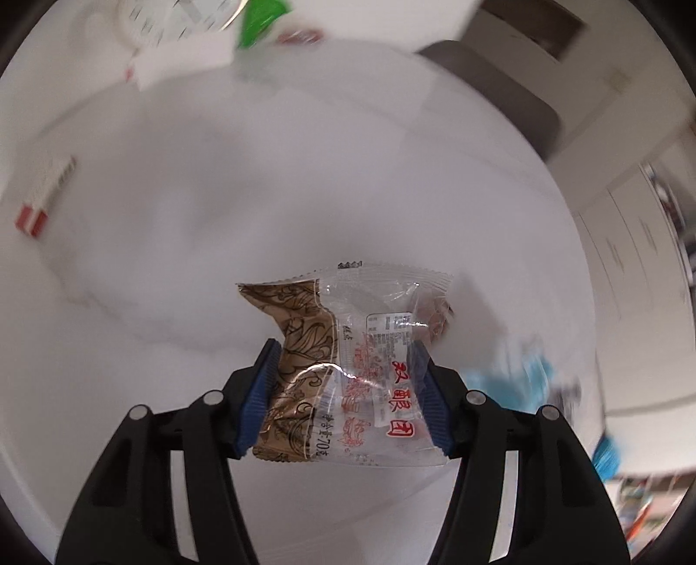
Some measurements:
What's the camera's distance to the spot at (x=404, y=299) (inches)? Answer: It's roughly 4.7 inches from the lens.
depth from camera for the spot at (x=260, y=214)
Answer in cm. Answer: It's about 25.0 centimeters away.
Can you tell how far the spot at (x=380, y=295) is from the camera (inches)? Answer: Close to 4.7 inches.
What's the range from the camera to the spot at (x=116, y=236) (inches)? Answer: It's about 8.1 inches away.
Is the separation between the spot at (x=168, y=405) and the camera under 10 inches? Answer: Yes
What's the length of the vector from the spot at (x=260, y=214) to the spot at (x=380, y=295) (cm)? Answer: Just about 17.9 centimeters.
